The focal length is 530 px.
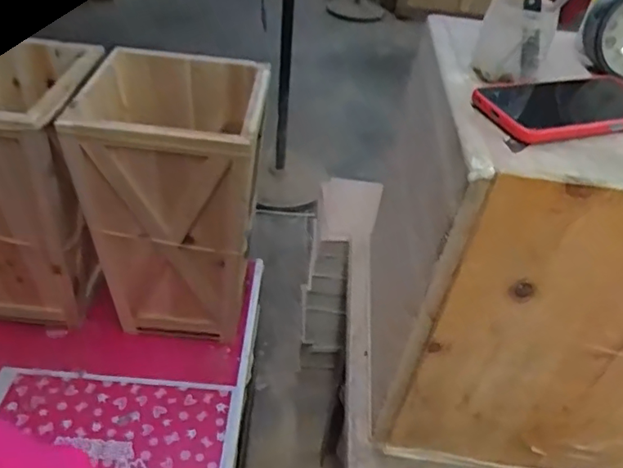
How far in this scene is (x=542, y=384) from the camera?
496 mm

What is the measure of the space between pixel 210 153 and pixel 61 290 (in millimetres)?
389

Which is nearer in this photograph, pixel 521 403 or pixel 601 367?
pixel 601 367

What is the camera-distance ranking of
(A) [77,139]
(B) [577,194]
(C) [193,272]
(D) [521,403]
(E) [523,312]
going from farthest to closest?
(C) [193,272] > (A) [77,139] > (D) [521,403] > (E) [523,312] > (B) [577,194]

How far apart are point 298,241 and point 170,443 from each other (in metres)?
0.93

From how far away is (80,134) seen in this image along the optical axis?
2.179ft

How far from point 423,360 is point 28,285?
693 mm

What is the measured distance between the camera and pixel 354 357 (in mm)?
690

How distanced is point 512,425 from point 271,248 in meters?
1.19

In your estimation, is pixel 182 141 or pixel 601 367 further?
pixel 182 141

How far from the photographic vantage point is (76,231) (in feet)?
2.67

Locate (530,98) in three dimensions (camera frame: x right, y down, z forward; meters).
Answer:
(0.204, -0.126, 0.498)

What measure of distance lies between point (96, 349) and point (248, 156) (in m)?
0.50

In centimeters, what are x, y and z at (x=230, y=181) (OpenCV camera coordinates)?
(-11.2, -7.3, 73.5)

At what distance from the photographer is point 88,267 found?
2.853ft

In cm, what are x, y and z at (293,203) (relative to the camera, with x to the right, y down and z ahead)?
(-6.5, -10.9, 189.2)

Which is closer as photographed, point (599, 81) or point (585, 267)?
point (585, 267)

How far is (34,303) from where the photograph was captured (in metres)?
0.91

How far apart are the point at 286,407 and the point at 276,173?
86.3 centimetres

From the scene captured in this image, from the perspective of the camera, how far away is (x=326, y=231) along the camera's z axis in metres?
0.96

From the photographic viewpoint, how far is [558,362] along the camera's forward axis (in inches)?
18.64

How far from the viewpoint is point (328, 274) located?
103.1 cm

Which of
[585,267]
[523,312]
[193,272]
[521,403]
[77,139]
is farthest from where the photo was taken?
[193,272]
